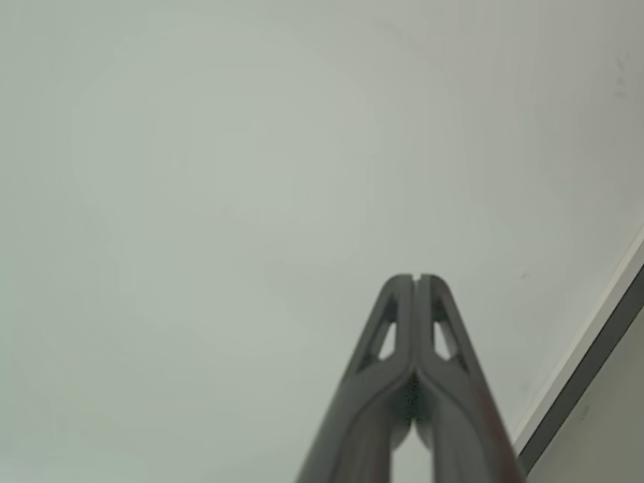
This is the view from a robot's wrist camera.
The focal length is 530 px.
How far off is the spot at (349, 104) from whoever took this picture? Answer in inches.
About 24.2 inches.

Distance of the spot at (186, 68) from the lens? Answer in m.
About 0.619 meters.

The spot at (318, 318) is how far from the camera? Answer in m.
About 0.769 meters.

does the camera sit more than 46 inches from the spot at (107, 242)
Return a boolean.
False

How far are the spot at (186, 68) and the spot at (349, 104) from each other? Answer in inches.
About 7.1 inches.

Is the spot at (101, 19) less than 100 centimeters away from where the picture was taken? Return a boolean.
True

